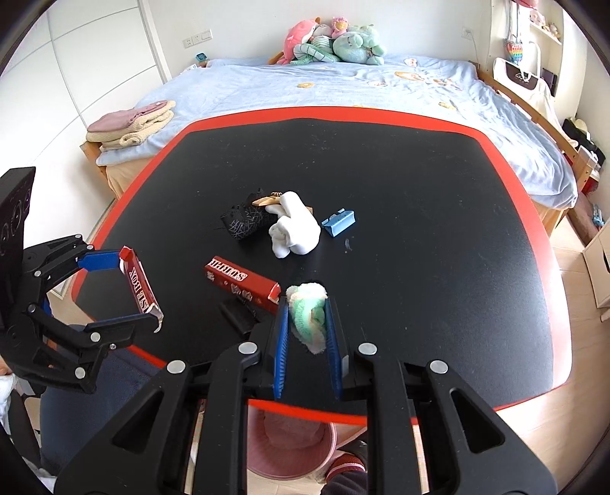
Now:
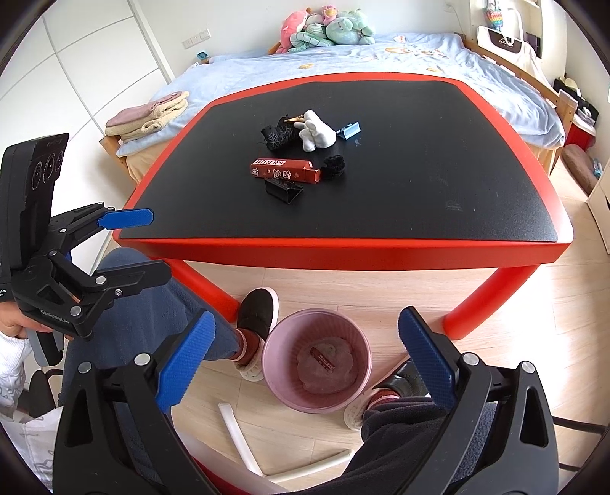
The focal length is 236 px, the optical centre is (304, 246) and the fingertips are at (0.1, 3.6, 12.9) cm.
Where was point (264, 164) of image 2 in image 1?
[220, 272]
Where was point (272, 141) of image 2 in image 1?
[234, 233]
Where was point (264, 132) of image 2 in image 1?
[225, 219]
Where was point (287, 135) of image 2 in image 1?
[255, 223]
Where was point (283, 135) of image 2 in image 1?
[249, 223]
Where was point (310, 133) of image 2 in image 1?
[283, 237]
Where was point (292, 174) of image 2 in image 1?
[254, 297]
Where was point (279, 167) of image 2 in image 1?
[238, 283]
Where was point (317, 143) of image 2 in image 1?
[291, 249]
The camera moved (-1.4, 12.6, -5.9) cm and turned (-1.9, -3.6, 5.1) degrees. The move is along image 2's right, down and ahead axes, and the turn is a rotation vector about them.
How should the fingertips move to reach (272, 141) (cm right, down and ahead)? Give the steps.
In image 1: (234, 233)
Lens distortion: too large to triangulate
Depth ≈ 29.4 cm
Right of the camera ≈ -4.3 cm
Down from the camera ≈ -14.2 cm
From the fingertips = (right, down, depth) − fingertips = (-4.3, -14.2, 29.4) − (0.1, 3.6, 12.9) = (-4.4, -17.8, 16.5) cm
Between the fingers? no
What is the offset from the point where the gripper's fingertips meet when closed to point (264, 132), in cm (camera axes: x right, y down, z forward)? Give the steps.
In image 1: (225, 219)
Lens distortion: too large to triangulate
Depth ≈ 28.8 cm
Right of the camera ≈ -5.4 cm
Down from the camera ≈ -15.4 cm
From the fingertips = (right, down, depth) − fingertips = (-5.4, -15.4, 28.8) − (0.1, 3.6, 12.9) = (-5.5, -19.0, 15.9) cm
Between the fingers? no
